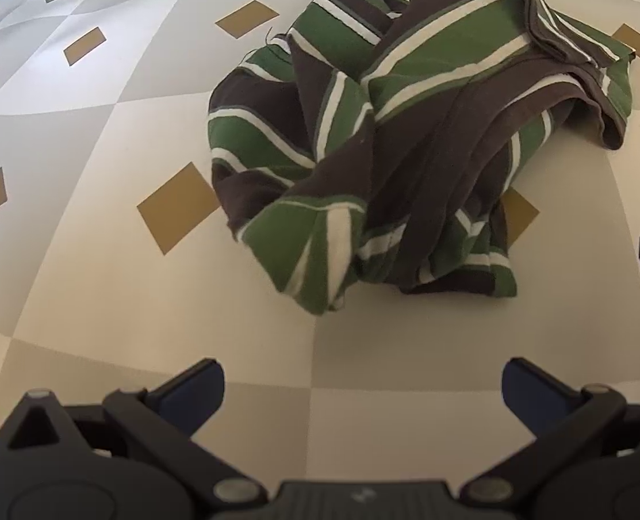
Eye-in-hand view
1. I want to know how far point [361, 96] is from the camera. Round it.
0.15 m
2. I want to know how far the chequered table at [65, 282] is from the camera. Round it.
0.21 m
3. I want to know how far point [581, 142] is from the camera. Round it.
0.22 m
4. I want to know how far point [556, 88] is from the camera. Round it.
0.18 m
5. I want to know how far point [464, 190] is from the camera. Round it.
0.16 m
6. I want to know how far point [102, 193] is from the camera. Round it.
0.24 m
